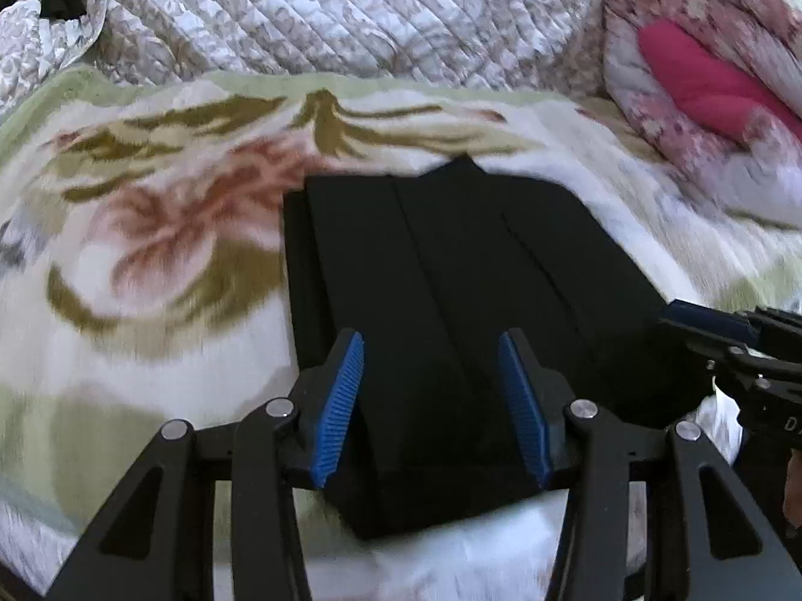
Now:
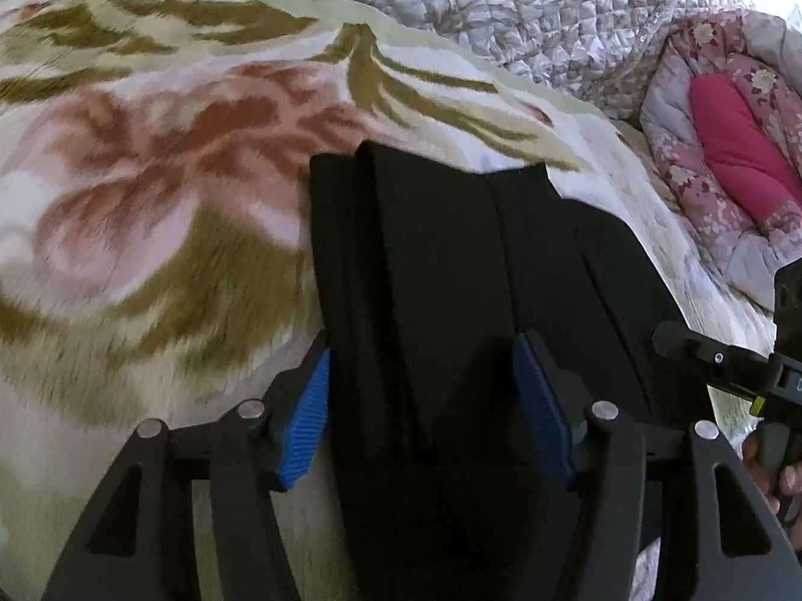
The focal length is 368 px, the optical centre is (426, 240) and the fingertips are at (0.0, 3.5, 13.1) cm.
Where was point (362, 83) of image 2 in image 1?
[326, 135]
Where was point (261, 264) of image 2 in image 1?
[256, 261]
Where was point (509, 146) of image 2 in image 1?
[455, 149]
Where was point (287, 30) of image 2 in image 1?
[263, 112]
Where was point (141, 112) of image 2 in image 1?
[169, 195]
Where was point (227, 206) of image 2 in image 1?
[232, 234]
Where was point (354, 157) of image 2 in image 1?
[303, 189]
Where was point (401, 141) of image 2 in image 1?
[356, 169]
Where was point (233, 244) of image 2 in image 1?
[238, 254]
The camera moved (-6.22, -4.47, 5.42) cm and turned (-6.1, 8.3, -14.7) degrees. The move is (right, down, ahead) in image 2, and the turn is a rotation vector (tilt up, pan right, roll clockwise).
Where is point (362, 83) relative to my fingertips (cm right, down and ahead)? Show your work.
In image 1: (326, 135)
Lens distortion: small
With the camera's turn undone = (326, 135) rotated by (6.1, -8.3, 14.7) degrees = (300, 54)
Disparity in x = 300 - 362 = -62 px
Pixels from centre = 300 - 426 = -126 px
Depth = (focal length * move right - pixels from centre * move ahead) / disparity = (368 * (-6.22) - (-126) * 5.42) / (-62) = (-2288.96 - (-682.92)) / (-62) = -1606.04 / (-62) = 25.9 cm
Right of the camera: about -4.9 cm
Down from the camera: about -12.0 cm
Offset = (right, down, depth) - fingertips = (-4.9, -12.0, 25.9) - (0.0, 3.5, 13.1) = (-4.9, -15.5, 12.8) cm
Would closing now pinch that exact spot? no
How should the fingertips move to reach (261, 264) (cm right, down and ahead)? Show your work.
In image 1: (256, 261)
Lens distortion: small
With the camera's turn undone = (256, 261) rotated by (6.1, -8.3, 14.7) degrees = (191, 167)
Disparity in y = 167 - 264 = -97 px
Pixels from centre = 167 - 240 = -73 px
Depth = (focal length * move down - pixels from centre * move ahead) / disparity = (368 * (-4.47) - (-73) * 5.42) / (-97) = (-1644.96 - (-395.66)) / (-97) = -1249.3 / (-97) = 12.9 cm
Right of the camera: about -6.2 cm
Down from the camera: about 0.9 cm
Offset = (right, down, depth) - fingertips = (-6.2, 0.9, 12.9) - (0.0, 3.5, 13.1) = (-6.2, -2.6, -0.2) cm
Would closing now pinch that exact spot? no
